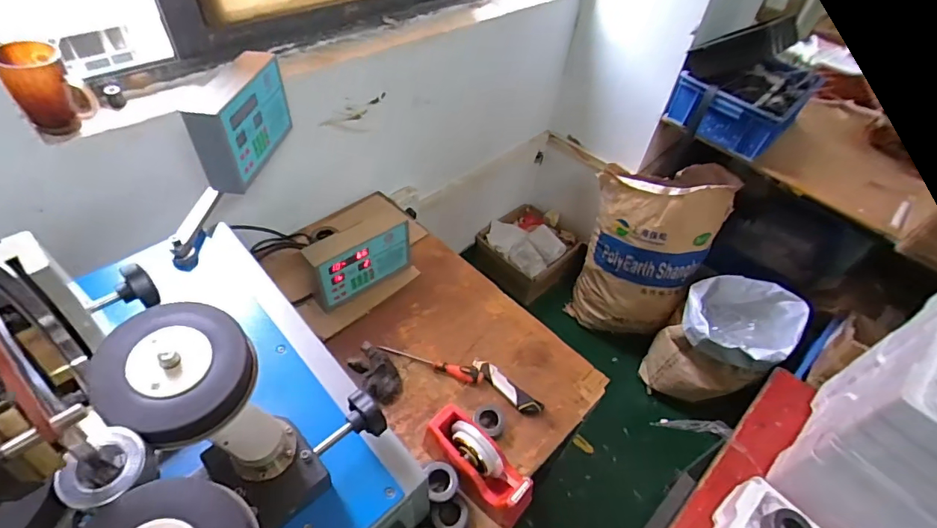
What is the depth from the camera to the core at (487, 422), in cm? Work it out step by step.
Opposite edges: (477, 409), (502, 433)
Actual size across the view ≈ 6.5 cm
Size in pixels = √((502 - 477)² + (433 - 409)²) = 35 px
Focal length ≈ 470 px
Depth = focal length · actual size / size in pixels = 470 · 6.5 / 35 = 87.3 cm
